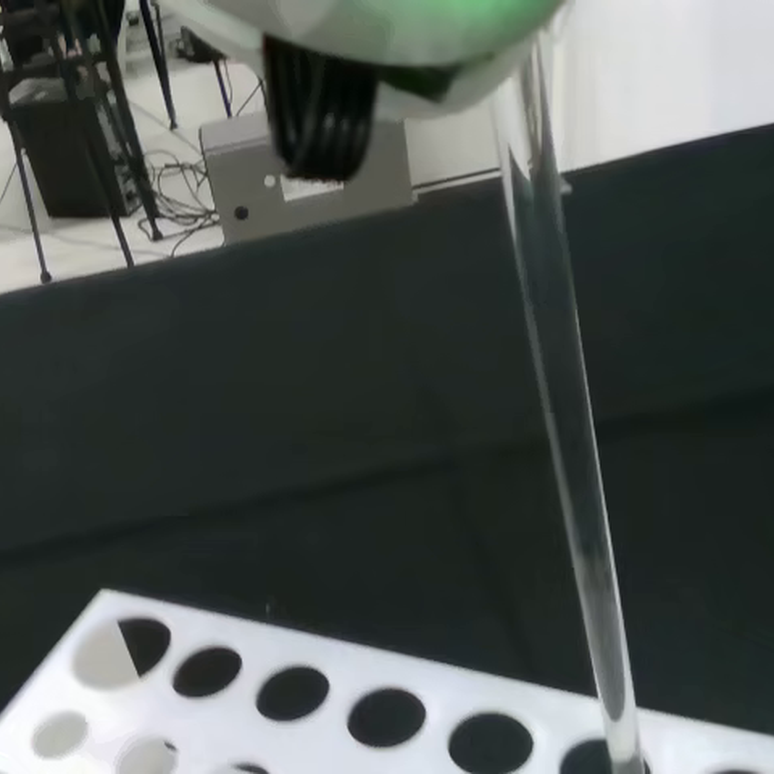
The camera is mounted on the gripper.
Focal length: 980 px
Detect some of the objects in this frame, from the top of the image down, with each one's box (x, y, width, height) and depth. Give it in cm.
1. black computer tower: [10, 79, 130, 139], 296.7 cm
2. gray metal box: [200, 113, 214, 130], 222.0 cm

